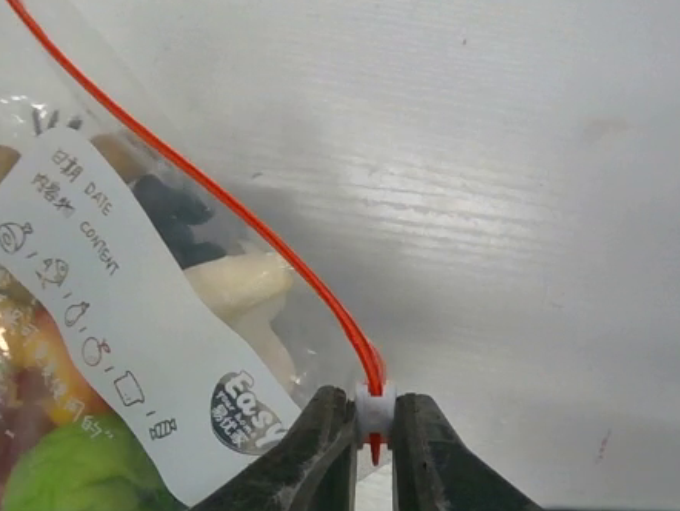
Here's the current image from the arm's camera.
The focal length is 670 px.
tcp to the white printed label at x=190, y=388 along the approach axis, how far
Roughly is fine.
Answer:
About 2cm.
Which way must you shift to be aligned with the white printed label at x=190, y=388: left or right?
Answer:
Left.
